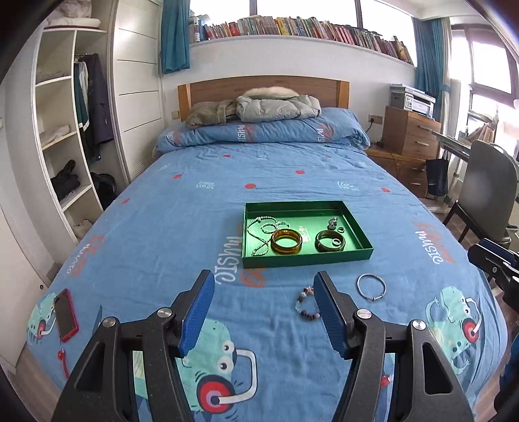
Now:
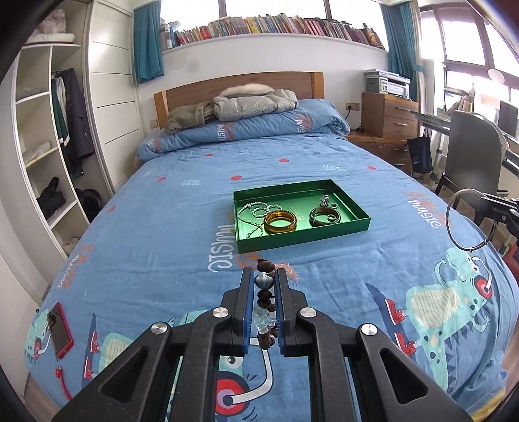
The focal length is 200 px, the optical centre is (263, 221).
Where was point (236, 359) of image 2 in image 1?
[227, 366]
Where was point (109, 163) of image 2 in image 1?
[127, 151]
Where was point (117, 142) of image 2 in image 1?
[137, 130]
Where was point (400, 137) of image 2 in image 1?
[419, 157]
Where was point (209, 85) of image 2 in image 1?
[234, 83]
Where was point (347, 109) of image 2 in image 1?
[369, 122]
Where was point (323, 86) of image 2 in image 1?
[348, 96]
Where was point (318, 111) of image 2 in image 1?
[340, 122]
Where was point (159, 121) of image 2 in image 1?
[181, 113]
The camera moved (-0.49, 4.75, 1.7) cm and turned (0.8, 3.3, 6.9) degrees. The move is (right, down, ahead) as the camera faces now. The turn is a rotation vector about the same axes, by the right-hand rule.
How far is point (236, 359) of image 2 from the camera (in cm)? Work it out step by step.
Same point in image 1: (227, 366)
Lens distortion: too large to triangulate
Depth by eye ≈ 23.2 cm
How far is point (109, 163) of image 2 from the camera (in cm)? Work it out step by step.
Same point in image 1: (127, 151)
Lens distortion: too large to triangulate
Depth by eye ≈ 110.2 cm
